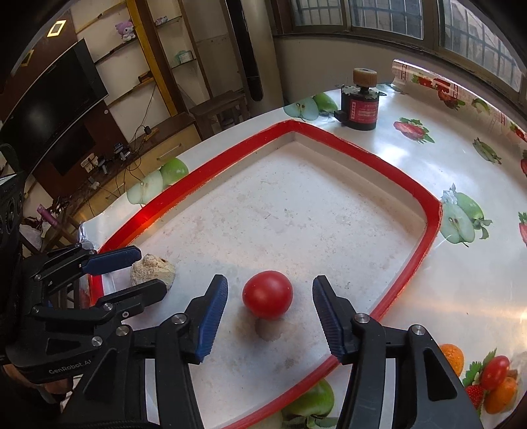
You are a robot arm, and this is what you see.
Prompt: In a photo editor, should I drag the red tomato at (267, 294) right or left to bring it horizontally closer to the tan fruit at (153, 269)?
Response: left

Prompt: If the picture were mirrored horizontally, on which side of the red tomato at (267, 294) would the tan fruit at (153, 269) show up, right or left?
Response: right

